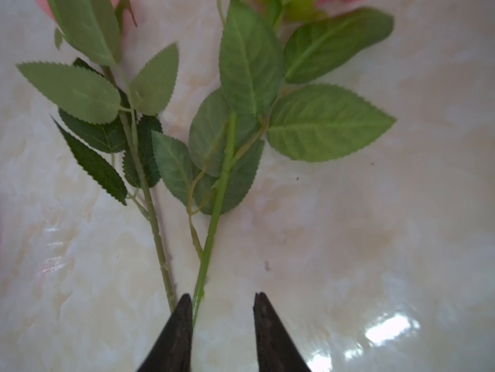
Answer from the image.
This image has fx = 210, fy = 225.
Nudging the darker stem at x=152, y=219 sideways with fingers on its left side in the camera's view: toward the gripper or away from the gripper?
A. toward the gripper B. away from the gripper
A
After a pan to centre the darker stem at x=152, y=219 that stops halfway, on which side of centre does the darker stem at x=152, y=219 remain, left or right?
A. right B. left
B
